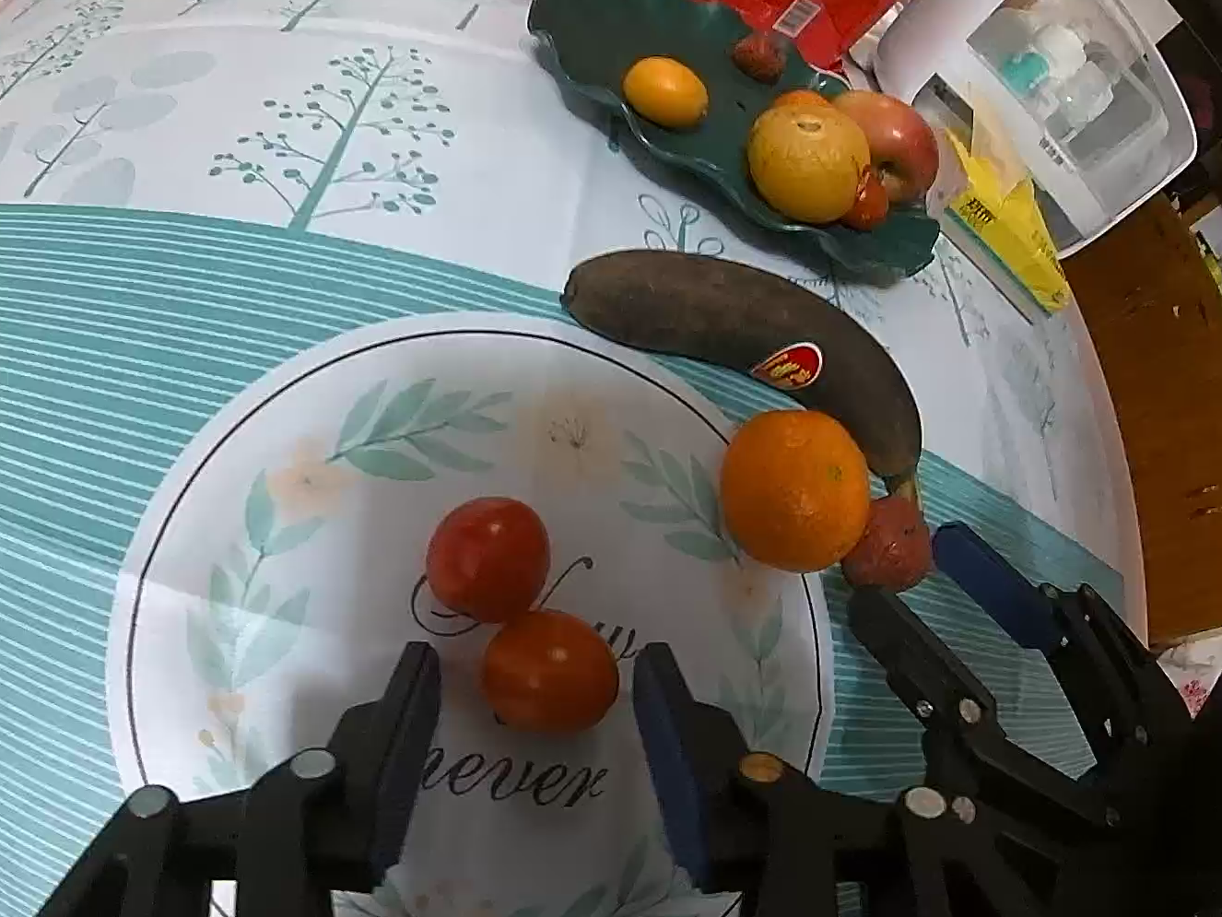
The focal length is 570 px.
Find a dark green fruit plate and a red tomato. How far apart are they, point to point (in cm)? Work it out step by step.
Dark green fruit plate: pixel (621, 34), depth ≈ 22.0 cm
Red tomato: pixel (487, 558), depth ≈ 11.8 cm
Offset in the image plane ≈ 27.4 cm
Depth offset = 22.0 − 11.8 = 10.2 cm
Straight-line distance = √(offset in the image plane² + depth offset²) = √(27.4² + 10.2²) = 29.2 cm
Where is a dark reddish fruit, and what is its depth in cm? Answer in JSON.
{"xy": [892, 554], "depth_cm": 14.7}
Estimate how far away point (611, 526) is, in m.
0.151
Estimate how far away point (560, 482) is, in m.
0.150
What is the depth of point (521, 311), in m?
0.161
